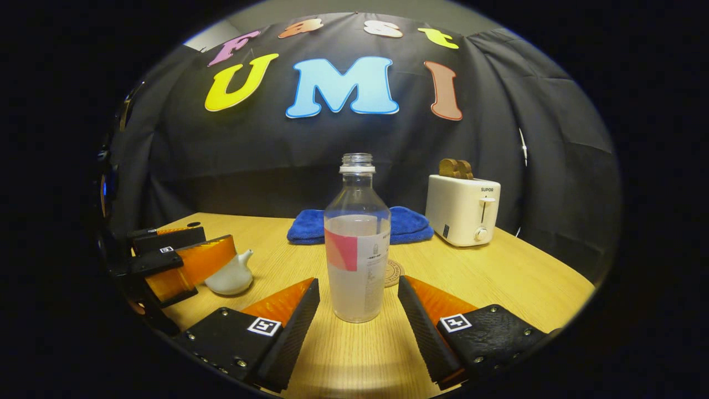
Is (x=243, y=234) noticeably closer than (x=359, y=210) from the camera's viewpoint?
No

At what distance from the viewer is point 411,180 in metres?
0.55

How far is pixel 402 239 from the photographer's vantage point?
0.39 m

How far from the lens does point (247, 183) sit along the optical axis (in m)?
0.54

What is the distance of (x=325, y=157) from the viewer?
52.7 cm

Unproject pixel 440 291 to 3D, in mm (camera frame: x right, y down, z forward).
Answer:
(61, 72, 104)

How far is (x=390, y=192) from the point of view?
1.836 feet

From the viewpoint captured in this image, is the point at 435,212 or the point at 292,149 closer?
the point at 435,212

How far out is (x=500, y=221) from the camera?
0.59 m

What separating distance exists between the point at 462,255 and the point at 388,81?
2.089 ft

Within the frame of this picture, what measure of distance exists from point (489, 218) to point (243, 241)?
0.58m

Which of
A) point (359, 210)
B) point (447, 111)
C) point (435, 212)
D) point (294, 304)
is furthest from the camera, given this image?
point (447, 111)

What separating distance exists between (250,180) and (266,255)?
1.172ft

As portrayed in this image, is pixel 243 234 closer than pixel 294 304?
No

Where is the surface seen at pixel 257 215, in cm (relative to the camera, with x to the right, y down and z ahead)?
(-36.4, 4.9, 58.1)

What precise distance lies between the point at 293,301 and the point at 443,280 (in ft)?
0.78

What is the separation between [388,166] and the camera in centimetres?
53.8

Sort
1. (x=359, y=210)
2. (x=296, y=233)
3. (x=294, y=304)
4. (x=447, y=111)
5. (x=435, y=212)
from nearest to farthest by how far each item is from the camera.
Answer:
(x=294, y=304) → (x=359, y=210) → (x=296, y=233) → (x=435, y=212) → (x=447, y=111)

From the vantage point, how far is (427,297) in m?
0.10

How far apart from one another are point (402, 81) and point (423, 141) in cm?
27.0

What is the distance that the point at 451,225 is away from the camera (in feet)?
1.16

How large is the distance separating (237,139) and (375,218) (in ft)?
2.09

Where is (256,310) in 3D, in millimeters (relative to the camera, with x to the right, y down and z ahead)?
(-63, 76, 79)
